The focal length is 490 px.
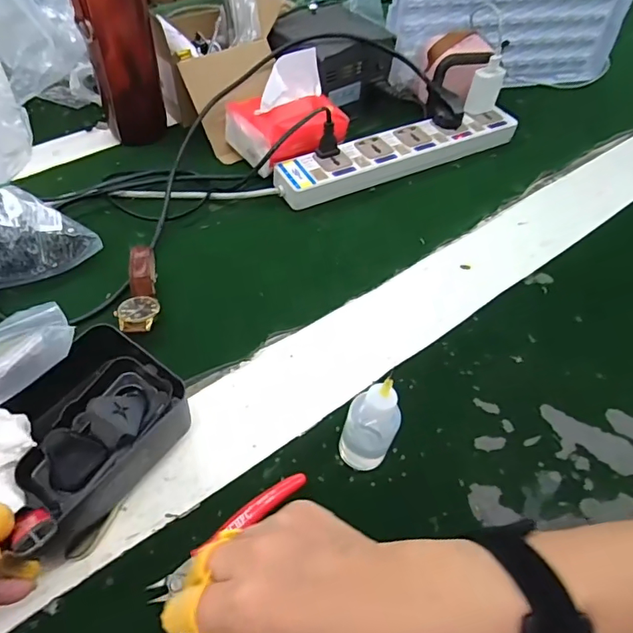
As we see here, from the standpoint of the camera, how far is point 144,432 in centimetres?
32.2

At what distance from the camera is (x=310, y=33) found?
625mm

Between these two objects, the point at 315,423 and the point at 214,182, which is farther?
the point at 214,182

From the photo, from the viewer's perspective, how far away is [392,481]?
0.376 metres

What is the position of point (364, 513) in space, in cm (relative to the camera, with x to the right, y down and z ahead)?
(3.3, 14.2, 36.1)

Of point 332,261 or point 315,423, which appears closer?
point 315,423

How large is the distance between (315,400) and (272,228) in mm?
211

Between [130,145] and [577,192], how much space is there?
554 mm

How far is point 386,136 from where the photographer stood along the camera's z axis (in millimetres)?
609

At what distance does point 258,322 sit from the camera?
0.456 metres

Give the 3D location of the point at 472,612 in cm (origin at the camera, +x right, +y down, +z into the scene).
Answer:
(6.4, 12.4, 21.3)

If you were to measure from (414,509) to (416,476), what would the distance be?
0.025 m

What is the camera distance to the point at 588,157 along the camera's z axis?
651 mm

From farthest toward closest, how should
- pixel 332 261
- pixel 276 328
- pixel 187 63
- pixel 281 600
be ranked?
pixel 187 63 > pixel 332 261 > pixel 276 328 > pixel 281 600

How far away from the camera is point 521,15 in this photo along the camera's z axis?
695mm

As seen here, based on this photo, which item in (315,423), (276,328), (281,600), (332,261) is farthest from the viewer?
(332,261)

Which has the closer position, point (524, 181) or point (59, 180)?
point (59, 180)

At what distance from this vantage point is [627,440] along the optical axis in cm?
41.7

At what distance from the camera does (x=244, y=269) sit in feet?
1.625

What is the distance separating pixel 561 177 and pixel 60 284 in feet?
1.905

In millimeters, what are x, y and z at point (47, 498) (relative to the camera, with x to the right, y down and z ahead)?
(-176, 118, 305)

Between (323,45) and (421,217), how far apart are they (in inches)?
9.66

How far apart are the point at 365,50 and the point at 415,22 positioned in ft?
0.335
